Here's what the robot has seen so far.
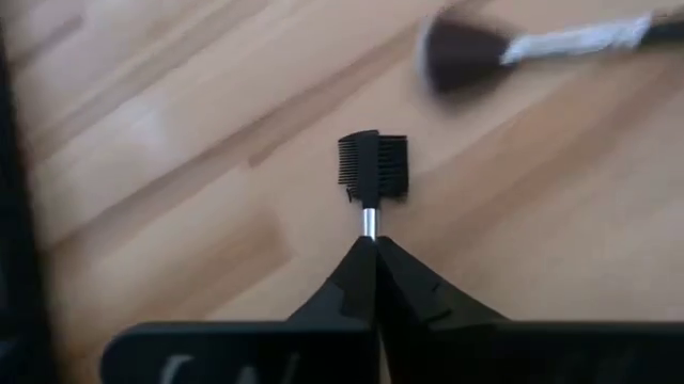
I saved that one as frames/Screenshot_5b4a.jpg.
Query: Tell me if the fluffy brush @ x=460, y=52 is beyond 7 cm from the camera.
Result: Yep.
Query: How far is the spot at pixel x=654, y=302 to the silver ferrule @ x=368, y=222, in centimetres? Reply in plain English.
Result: It comes to 8.3 cm.
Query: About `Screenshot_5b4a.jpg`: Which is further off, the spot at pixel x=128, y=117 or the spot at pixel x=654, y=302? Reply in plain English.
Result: It would be the spot at pixel x=128, y=117.
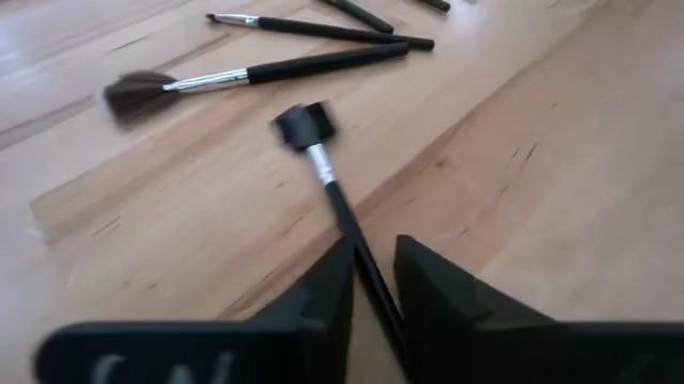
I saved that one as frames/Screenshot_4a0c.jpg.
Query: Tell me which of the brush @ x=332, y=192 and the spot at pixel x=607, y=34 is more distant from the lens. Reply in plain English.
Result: The spot at pixel x=607, y=34 is further away.
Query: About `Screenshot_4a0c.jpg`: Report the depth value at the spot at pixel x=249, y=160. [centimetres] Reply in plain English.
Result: It's roughly 12.2 cm from the lens.
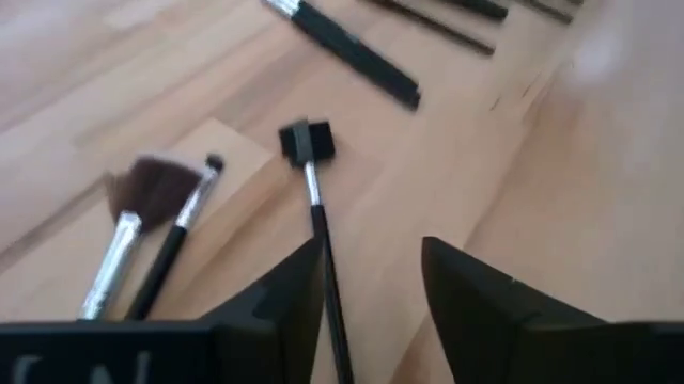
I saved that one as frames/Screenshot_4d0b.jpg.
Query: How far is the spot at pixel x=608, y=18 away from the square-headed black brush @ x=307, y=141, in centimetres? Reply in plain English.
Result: approx 23.9 cm
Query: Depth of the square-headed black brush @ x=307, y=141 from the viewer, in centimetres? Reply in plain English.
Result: Roughly 16.1 cm from the viewpoint.
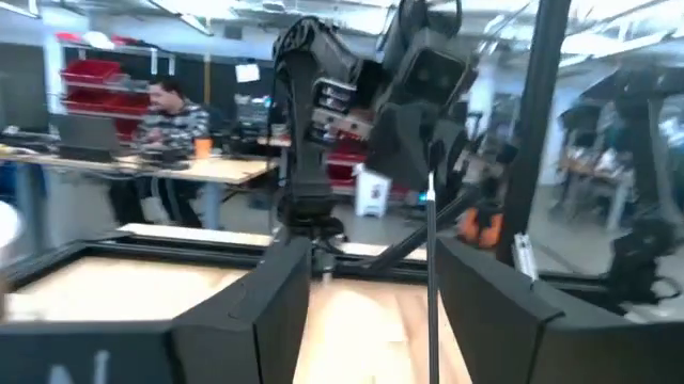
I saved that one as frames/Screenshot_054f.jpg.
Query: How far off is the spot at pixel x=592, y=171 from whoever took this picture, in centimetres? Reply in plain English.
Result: Maybe 391.4 cm.
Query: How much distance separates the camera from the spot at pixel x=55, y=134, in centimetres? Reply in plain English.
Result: It's 189.3 cm away.
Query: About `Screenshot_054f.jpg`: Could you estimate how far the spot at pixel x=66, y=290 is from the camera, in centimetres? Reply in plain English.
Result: Estimated at 47.1 cm.
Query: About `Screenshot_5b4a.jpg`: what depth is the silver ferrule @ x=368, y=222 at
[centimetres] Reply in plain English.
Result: Roughly 11.6 cm from the viewpoint.
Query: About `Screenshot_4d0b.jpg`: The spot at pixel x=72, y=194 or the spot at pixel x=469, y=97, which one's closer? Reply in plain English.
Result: the spot at pixel x=72, y=194
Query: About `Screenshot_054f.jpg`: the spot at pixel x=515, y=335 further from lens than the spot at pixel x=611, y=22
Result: Nope.
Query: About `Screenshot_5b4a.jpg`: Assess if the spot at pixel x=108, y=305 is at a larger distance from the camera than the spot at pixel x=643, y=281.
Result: Yep.
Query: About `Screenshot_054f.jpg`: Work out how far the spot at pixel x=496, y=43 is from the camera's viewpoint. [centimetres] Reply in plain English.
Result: It's about 397.6 cm away.
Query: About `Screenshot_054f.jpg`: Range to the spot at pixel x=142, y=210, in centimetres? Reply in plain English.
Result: 202.9 cm, roughly.
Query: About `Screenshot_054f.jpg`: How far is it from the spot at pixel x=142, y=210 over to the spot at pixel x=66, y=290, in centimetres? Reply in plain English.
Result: The distance is about 175.6 cm.
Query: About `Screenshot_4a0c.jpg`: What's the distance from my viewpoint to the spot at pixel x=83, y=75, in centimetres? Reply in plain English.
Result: 15.5 cm, roughly.
